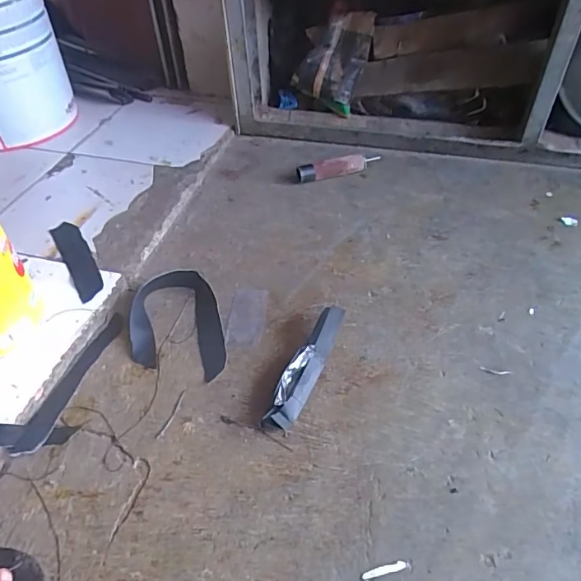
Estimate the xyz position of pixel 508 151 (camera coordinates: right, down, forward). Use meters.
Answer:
(0.416, -0.267, 0.899)

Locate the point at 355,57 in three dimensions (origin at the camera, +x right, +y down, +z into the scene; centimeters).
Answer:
(13.1, -47.2, 95.2)

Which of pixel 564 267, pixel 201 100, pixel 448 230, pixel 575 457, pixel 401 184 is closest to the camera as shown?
pixel 575 457

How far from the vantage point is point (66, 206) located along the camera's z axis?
33.01 inches

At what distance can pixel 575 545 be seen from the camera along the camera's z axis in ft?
1.464

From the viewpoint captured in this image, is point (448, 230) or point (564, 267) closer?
point (564, 267)

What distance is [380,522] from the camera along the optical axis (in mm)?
464

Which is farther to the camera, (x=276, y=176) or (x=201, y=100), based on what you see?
(x=201, y=100)

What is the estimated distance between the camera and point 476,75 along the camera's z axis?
2.994 feet

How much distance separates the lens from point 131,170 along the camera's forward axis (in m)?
0.922

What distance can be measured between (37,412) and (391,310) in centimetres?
47.1

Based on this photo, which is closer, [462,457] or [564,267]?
[462,457]

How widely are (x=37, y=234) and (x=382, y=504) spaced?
0.677m

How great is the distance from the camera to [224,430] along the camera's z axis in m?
0.543

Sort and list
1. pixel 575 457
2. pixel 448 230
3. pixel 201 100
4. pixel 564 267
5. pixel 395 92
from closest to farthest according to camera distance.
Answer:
pixel 575 457 → pixel 564 267 → pixel 448 230 → pixel 395 92 → pixel 201 100

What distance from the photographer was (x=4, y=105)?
0.909 m

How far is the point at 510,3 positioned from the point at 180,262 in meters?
0.773

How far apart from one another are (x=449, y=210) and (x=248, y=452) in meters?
0.535

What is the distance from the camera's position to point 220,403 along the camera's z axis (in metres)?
0.568

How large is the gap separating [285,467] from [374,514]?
0.103 m

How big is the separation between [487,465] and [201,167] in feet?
2.388

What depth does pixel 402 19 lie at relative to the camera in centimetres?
91.2

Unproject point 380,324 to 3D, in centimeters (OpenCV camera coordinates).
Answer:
(12.3, 4.6, 64.0)
